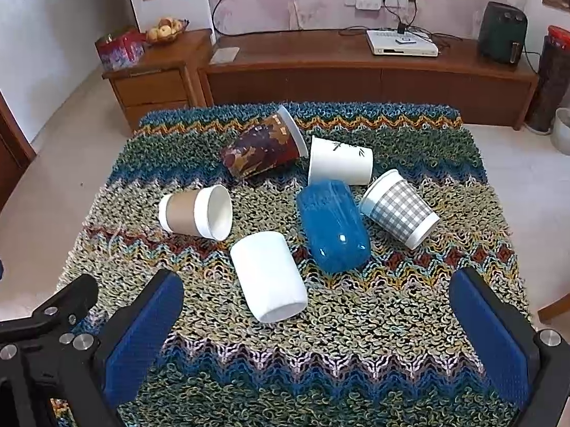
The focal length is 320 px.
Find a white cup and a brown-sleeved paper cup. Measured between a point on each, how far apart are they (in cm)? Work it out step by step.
White cup: pixel (274, 288), depth ≈ 31.1 cm
Brown-sleeved paper cup: pixel (274, 141), depth ≈ 44.8 cm
Gap in the image plane ≈ 16.5 cm
Depth gap = 44.8 − 31.1 = 13.7 cm
Total distance = √(gap in the image plane² + depth gap²) = √(16.5² + 13.7²) = 21.4 cm
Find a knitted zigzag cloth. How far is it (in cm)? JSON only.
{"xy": [371, 386], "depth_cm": 27.9}
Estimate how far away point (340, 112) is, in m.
0.59
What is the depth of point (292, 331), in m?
0.33
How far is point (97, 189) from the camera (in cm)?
136.7
